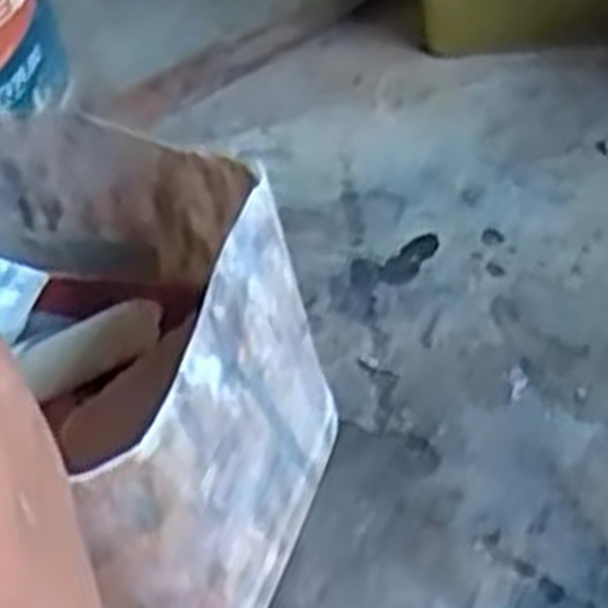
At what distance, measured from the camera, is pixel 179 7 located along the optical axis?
0.930 m

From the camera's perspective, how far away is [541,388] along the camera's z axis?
655 mm

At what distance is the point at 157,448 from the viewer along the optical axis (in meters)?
0.454

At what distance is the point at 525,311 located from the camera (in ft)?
2.265

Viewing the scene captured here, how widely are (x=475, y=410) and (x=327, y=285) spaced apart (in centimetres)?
12.6

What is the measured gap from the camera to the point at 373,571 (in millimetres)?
607

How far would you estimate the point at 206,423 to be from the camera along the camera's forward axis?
1.575 ft

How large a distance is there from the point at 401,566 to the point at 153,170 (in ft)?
0.743

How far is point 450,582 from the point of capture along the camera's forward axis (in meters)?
0.600

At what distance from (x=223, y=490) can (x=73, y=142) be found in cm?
19.9

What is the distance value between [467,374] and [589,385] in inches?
2.61

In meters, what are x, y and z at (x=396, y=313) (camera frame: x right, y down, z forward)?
(0.053, 0.005, 0.700)

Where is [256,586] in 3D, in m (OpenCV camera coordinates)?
(-0.020, 0.124, 0.559)

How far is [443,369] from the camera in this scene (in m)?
0.672

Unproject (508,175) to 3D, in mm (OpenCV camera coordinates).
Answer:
(129, -81, 760)

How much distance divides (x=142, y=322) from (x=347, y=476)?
0.459 feet

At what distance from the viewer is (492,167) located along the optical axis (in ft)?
2.519

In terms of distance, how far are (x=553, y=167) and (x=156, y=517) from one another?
0.390 metres
